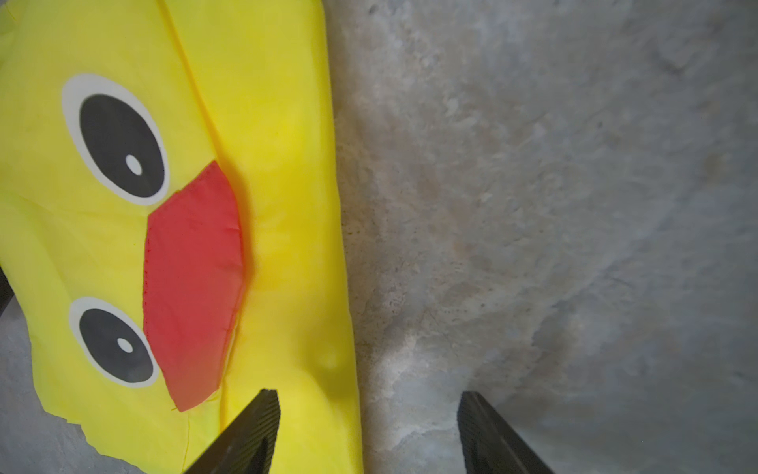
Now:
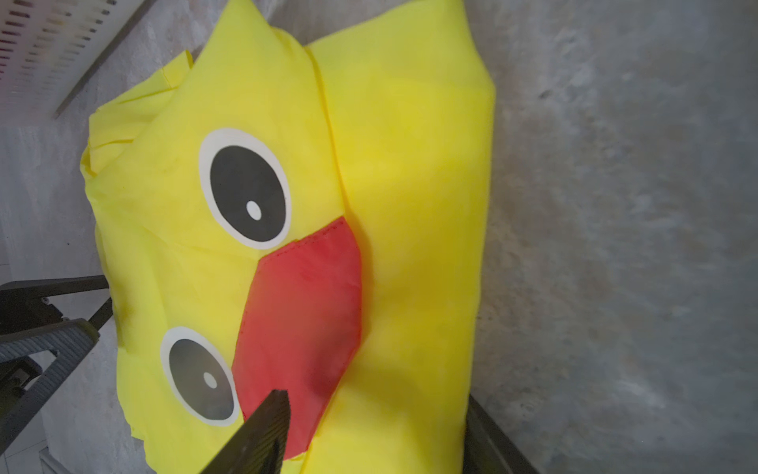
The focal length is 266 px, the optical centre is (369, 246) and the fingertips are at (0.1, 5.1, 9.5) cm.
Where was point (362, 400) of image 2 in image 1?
[262, 328]
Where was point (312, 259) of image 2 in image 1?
[194, 208]
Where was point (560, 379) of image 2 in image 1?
[414, 274]
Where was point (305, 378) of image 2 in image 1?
[208, 325]
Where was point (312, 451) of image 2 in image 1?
[228, 390]
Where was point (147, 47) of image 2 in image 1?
out of view
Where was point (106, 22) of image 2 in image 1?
out of view
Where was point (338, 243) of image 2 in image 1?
[214, 188]
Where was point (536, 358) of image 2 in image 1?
[395, 259]
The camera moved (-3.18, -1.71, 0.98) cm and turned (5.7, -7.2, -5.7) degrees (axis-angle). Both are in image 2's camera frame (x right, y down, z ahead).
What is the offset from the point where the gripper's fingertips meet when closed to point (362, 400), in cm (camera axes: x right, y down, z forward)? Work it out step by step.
Same point in image 1: (262, 328)
Lens distortion: small
With the camera's turn undone = (262, 328) rotated by (-5.7, 7.2, 5.7) degrees = (288, 344)
Disparity in x = 288 - 362 = -74 px
Pixels from centre = 288 - 369 = -81 px
Depth = (focal length * move right - pixels from centre * move ahead) / disparity = (266 * (-3.18) - (-81) * 0.98) / (-74) = (-845.88 - (-79.38)) / (-74) = -766.5 / (-74) = 10.4 cm
Right of the camera ≈ -0.3 cm
Down from the camera ≈ 5.6 cm
Offset = (right, down, depth) - fingertips = (-0.3, 5.6, 10.4) - (0.1, 5.1, 9.5) = (-0.4, 0.5, 0.9) cm
Between the fingers? maybe
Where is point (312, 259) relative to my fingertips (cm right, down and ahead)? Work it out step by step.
Same point in image 1: (194, 208)
Lens distortion: small
With the camera's turn undone = (194, 208) rotated by (-5.7, 7.2, 5.7) degrees = (243, 222)
Disparity in x = 243 - 312 = -69 px
Pixels from centre = 243 - 369 = -126 px
Depth = (focal length * move right - pixels from centre * move ahead) / disparity = (266 * (-3.18) - (-126) * 0.98) / (-69) = (-845.88 - (-123.48)) / (-69) = -722.4 / (-69) = 10.5 cm
Right of the camera = (x - centre x) * depth / focal length = (312 - 369) * 10.5 / 266 = -2.2 cm
Down from the camera = (y - centre y) * depth / focal length = (259 - 246) * 10.5 / 266 = 0.5 cm
Offset = (right, down, depth) - fingertips = (-2.2, 0.5, 10.5) - (0.1, 5.1, 9.5) = (-2.3, -4.6, 1.0) cm
Between the fingers? no
